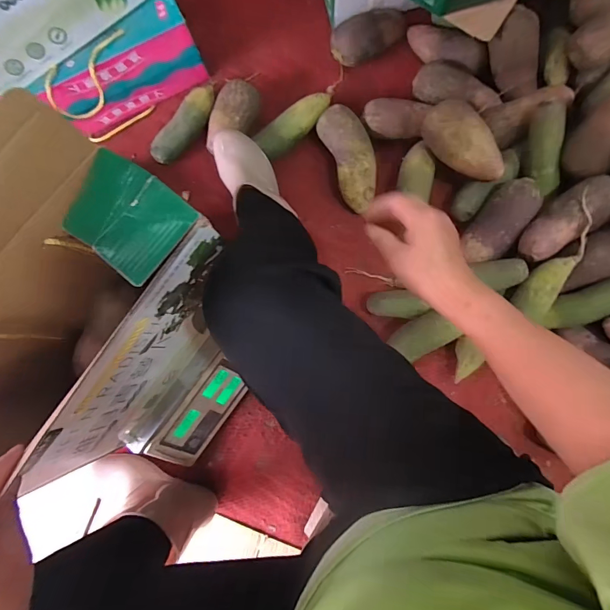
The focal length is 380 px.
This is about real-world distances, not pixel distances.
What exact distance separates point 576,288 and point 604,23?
43.0 centimetres

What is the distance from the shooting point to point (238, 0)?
843mm

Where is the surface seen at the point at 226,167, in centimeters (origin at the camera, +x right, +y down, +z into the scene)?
(-13.8, -24.3, 67.5)

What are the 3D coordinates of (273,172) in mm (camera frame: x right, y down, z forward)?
(-58, -244, 707)

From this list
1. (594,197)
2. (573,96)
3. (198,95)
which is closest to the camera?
(594,197)

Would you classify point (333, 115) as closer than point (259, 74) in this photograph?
Yes

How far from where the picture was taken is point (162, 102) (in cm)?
79.8

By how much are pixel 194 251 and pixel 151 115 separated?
57.4 cm

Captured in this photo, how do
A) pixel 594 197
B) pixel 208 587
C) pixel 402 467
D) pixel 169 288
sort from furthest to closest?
pixel 594 197 → pixel 208 587 → pixel 169 288 → pixel 402 467

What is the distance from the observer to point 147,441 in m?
0.624

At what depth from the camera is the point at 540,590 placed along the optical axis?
0.733 feet

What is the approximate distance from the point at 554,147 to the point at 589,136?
0.149 ft

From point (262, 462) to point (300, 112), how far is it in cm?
65.3

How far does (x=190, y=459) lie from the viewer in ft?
2.290

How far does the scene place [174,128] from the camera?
2.373 ft

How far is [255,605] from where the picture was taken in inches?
18.13

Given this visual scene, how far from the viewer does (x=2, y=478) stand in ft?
0.948

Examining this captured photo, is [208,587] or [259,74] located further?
[259,74]

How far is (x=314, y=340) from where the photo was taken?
13.99 inches

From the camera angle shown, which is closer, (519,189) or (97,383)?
(97,383)

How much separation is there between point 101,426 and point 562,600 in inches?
18.85

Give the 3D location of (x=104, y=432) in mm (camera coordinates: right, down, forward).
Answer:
(-262, 166, 499)

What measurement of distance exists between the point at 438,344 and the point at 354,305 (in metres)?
0.162
